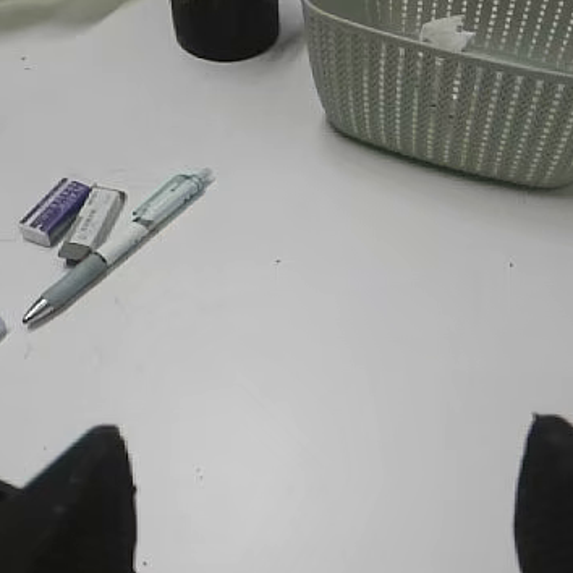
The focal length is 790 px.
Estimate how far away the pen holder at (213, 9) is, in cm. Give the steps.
True size ≈ 7.3 cm
Endpoints: (172, 9), (277, 9)
Size in the image = 277 - 172 = 105 px
Depth = focal length · true size / size in the image = 790 · 7.3 / 105 = 54.9 cm
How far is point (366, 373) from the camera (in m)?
0.401
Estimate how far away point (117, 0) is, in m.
0.607
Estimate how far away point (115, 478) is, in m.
0.109
